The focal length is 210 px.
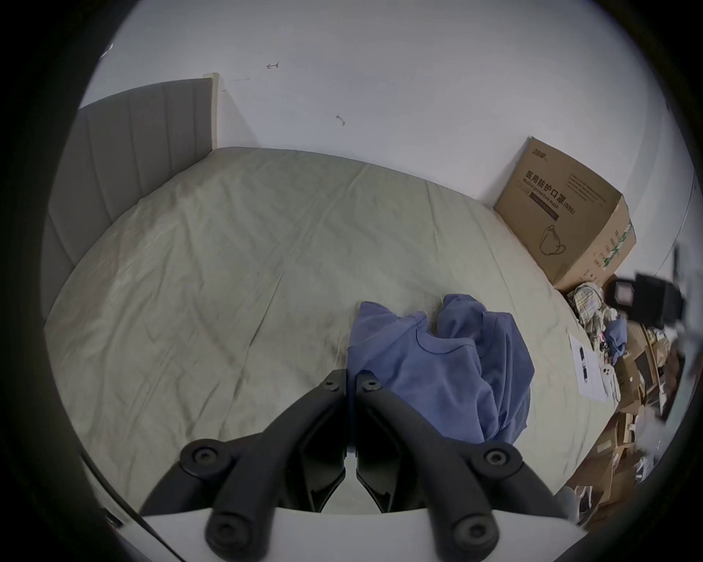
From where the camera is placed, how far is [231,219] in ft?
1.204

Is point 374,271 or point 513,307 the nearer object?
point 374,271

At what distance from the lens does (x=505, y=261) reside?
20.98 inches

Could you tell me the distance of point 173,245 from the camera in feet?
0.940

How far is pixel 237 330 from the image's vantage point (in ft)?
0.755

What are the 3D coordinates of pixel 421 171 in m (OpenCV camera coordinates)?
(0.332, -0.525, 0.864)

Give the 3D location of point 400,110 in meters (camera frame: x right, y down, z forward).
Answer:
(0.201, -0.714, 0.657)

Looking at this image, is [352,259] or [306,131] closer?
[352,259]

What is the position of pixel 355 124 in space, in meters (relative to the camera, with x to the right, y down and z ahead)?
(0.017, -0.664, 0.716)

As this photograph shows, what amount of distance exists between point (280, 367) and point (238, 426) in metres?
0.084

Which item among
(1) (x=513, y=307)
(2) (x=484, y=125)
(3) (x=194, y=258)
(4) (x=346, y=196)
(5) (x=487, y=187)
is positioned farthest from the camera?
(5) (x=487, y=187)

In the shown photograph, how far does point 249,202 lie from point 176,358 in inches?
14.30

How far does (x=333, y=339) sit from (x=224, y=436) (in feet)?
0.577

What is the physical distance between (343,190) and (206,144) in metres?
0.698

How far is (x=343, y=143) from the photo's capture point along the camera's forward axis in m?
0.780

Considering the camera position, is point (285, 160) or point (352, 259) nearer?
point (352, 259)

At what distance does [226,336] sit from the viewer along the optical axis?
0.220 meters

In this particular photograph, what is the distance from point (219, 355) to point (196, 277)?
0.137m

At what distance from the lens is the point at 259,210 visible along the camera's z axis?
40.5 centimetres

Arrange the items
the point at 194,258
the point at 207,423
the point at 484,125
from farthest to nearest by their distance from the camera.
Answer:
1. the point at 484,125
2. the point at 194,258
3. the point at 207,423

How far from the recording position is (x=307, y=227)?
1.303ft

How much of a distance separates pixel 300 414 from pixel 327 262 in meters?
0.292

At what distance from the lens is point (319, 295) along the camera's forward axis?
29.6 cm
